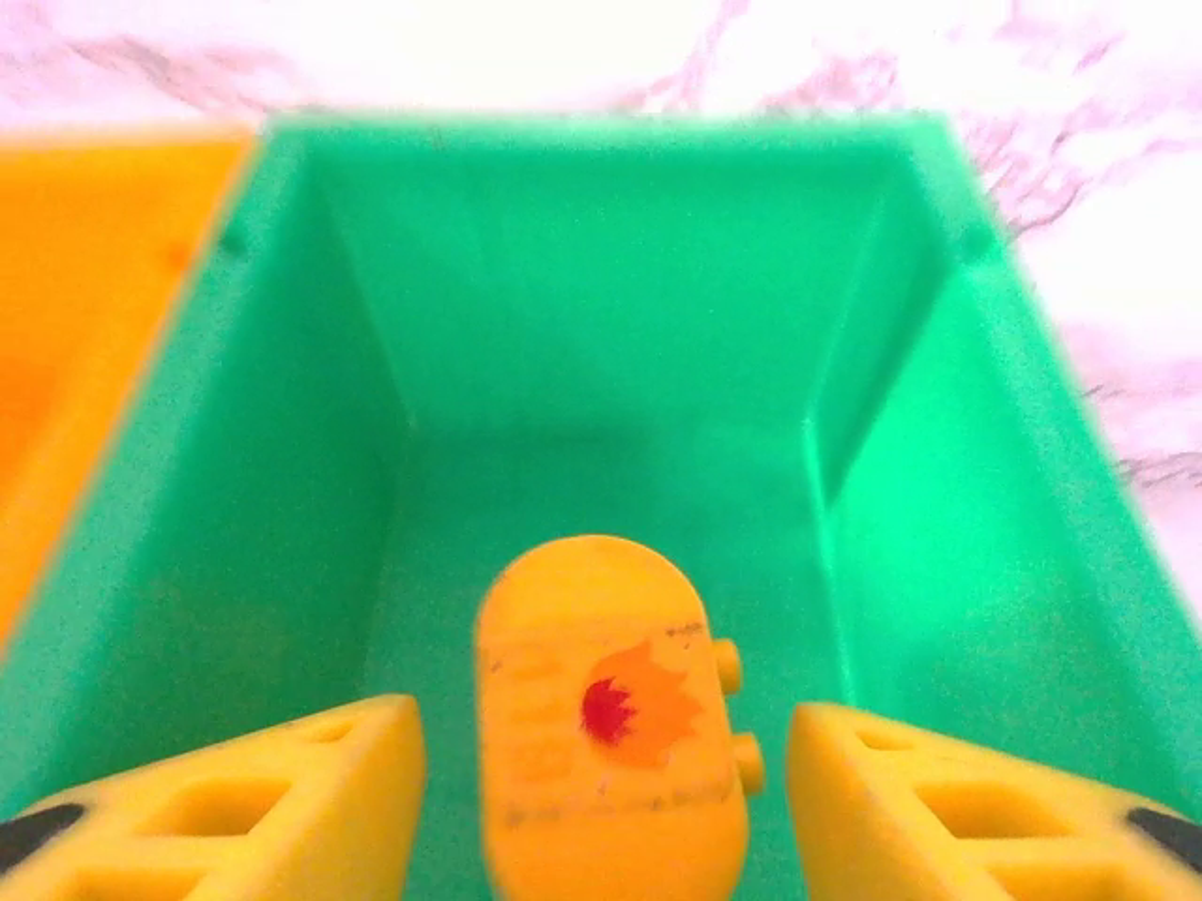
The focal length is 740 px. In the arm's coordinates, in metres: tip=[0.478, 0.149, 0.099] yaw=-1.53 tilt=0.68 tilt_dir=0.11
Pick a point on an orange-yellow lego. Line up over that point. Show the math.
Orange-yellow lego: pixel (615, 770)
Where the gripper would land: (605, 741)
Error right in the picture ≈ 0.001 m
Error up in the picture ≈ -0.003 m
Picture right, in the arm's axes = (cos(yaw), sin(yaw)) = (cos(-1.53), sin(-1.53)) = (0.041, -0.999)
Picture up, in the arm's axes = (-sin(yaw), cos(yaw)) = (0.999, 0.041)
Move = error right × picture right + error up × picture up = 0.001 × (0.041, -0.999) + (-0.003) × (0.999, 0.041) = (-0.003, -0.001) m
New position = tip + move = (0.478, 0.149) + (-0.003, -0.001) = (0.475, 0.148) m
Length of the move = √((-0.003)² + (-0.001)²) = 0.003 m
Already lined up (within 0.02 m)? 0.003 < 0.02, so yes
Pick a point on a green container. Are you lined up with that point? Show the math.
Green container: pixel (406, 436)
Where the gripper would land: (605, 741)
Error right in the picture ≈ -0.055 m
Error up in the picture ≈ 0.061 m
Picture right, in the arm's axes = (cos(yaw), sin(yaw)) = (cos(-1.53), sin(-1.53)) = (0.041, -0.999)
Picture up, in the arm's axes = (-sin(yaw), cos(yaw)) = (0.999, 0.041)
Move = error right × picture right + error up × picture up = -0.055 × (0.041, -0.999) + 0.061 × (0.999, 0.041) = (0.059, 0.057) m
New position = tip + move = (0.478, 0.149) + (0.059, 0.057) = (0.537, 0.206) m
Length of the move = √(0.059² + 0.057²) = 0.082 m
Lined up (within 0.02 m)? 0.082 ≥ 0.02, so no
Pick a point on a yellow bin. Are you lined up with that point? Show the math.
Yellow bin: pixel (102, 220)
Where the gripper would land: (605, 741)
Error right in the picture ≈ -0.099 m
Error up in the picture ≈ 0.091 m
Picture right, in the arm's axes = (cos(yaw), sin(yaw)) = (cos(-1.53), sin(-1.53)) = (0.041, -0.999)
Picture up, in the arm's axes = (-sin(yaw), cos(yaw)) = (0.999, 0.041)
Move = error right × picture right + error up × picture up = -0.099 × (0.041, -0.999) + 0.091 × (0.999, 0.041) = (0.087, 0.103) m
New position = tip + move = (0.478, 0.149) + (0.087, 0.103) = (0.565, 0.252) m
Length of the move = √(0.087² + 0.103²) = 0.135 m
Lined up (within 0.02 m)? 0.135 ≥ 0.02, so no
